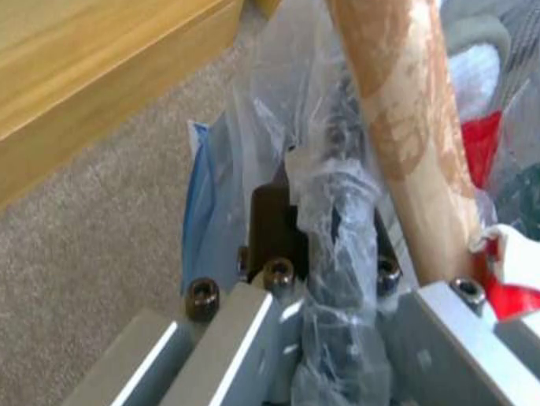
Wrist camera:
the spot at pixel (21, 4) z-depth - 371 mm
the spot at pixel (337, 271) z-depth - 97 mm
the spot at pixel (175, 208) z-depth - 459 mm
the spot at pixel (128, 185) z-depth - 448 mm
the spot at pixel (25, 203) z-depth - 405 mm
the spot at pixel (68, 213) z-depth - 416 mm
